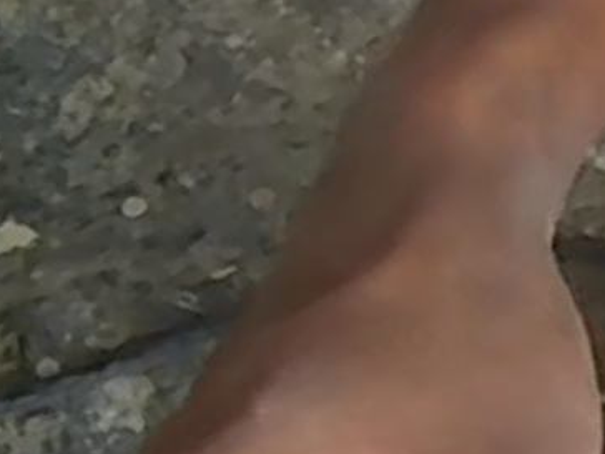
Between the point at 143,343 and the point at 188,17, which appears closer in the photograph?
the point at 143,343

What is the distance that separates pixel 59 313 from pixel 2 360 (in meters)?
0.027

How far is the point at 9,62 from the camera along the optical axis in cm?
55.0

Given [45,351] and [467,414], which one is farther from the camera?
[45,351]

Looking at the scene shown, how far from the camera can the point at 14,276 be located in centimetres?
46.3

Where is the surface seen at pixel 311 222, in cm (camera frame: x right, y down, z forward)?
(0.1, -0.1, 21.5)

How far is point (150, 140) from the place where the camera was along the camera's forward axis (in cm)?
51.9

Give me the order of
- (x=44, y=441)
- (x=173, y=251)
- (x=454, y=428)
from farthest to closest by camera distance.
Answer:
(x=173, y=251), (x=44, y=441), (x=454, y=428)

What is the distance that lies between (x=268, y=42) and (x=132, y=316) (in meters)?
0.162

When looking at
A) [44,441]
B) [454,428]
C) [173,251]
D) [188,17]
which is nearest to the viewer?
[454,428]

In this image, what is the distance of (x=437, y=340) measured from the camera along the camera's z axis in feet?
0.629

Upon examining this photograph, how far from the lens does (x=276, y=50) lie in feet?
1.812

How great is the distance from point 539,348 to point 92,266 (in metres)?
0.290

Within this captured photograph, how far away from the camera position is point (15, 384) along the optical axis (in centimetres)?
42.6

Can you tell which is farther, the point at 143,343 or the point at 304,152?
the point at 304,152

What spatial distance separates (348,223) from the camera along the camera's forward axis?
0.210 m

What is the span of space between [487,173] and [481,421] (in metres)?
0.047

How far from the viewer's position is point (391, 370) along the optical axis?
18.9 cm

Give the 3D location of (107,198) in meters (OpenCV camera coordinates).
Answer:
(-0.074, -0.011, 0.490)

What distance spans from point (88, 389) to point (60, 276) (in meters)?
0.056

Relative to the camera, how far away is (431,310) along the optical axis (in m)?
0.195

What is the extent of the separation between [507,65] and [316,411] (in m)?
0.074

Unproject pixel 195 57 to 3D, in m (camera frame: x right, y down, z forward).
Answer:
(-0.046, -0.072, 0.553)
